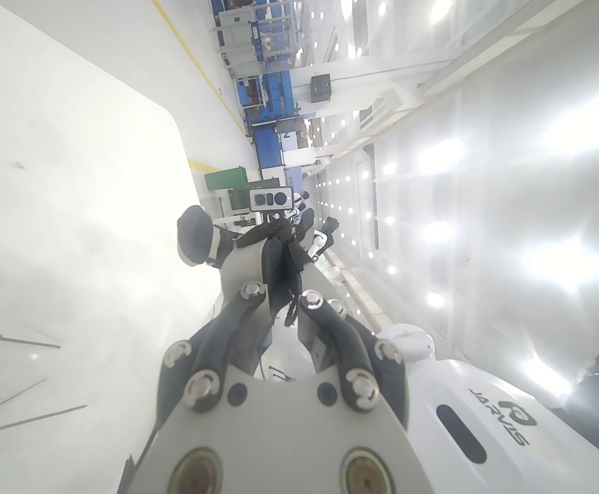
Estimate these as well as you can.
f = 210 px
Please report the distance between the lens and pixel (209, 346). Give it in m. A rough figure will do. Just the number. 0.07
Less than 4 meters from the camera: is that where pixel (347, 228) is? no
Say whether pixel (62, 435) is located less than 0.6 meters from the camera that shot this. yes
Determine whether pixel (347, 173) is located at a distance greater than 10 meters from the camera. no
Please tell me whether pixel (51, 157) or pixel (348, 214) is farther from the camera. pixel (348, 214)
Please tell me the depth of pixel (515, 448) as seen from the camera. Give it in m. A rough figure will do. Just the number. 0.25
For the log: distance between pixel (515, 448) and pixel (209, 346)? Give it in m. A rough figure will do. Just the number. 0.40
